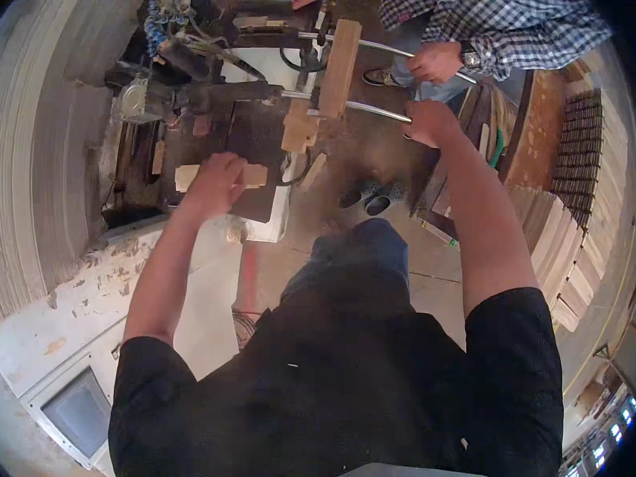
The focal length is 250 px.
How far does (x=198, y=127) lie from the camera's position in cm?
49.6

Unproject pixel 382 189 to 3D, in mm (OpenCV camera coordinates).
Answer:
(341, -256, 1237)

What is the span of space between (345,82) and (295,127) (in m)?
0.14

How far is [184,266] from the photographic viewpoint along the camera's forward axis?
1.264 feet

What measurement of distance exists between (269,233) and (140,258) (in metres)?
0.78

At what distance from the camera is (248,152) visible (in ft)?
1.64

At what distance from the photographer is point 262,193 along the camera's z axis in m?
0.52

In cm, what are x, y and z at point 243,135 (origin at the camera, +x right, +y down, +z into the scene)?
(-16.2, -23.0, 49.0)

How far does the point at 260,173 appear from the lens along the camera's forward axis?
0.51m

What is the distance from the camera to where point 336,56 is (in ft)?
1.27

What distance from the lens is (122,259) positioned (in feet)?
1.37

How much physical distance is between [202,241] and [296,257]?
2.323ft

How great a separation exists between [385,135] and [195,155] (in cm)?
103.7

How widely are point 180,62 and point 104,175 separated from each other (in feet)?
3.99

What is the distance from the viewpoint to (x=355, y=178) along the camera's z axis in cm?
124.0

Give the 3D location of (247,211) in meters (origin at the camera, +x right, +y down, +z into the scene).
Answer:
(-0.154, -0.060, 0.517)

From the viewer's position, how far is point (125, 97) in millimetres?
306
